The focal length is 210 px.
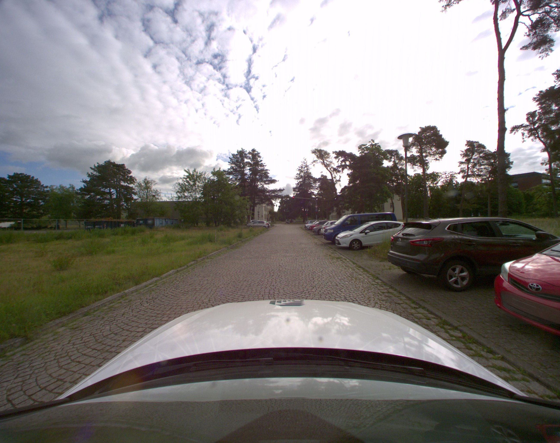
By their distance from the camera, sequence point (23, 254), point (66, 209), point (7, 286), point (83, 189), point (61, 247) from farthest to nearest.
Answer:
1. point (66, 209)
2. point (83, 189)
3. point (61, 247)
4. point (23, 254)
5. point (7, 286)

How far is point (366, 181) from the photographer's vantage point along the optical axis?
38502 millimetres

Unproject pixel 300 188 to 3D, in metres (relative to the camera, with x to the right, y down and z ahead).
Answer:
(6.16, -11.50, 78.08)

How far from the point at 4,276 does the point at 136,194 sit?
227 ft

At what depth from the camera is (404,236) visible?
17.4 feet

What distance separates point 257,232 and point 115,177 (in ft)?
182

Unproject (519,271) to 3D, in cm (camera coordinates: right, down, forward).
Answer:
(338, 72, 300)

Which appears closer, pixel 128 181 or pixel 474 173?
pixel 474 173

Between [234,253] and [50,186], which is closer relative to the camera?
[234,253]

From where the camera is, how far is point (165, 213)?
6472 cm

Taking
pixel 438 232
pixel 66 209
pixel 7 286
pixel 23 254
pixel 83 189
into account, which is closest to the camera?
pixel 438 232

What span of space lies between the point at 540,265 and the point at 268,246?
35.2ft

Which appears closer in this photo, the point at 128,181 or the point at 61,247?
the point at 61,247

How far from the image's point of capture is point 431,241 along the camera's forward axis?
184 inches

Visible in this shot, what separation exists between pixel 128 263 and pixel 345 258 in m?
8.22

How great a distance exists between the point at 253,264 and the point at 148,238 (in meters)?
10.4

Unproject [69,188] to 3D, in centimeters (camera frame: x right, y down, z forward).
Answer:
(-6497, -953, 6358)

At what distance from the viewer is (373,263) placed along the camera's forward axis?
25.1 ft

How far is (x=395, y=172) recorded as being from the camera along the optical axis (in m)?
70.8

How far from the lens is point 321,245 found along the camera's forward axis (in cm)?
1369

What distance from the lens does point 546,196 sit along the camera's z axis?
70.8 metres

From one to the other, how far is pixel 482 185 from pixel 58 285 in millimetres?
78338

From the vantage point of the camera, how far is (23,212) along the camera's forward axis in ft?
209
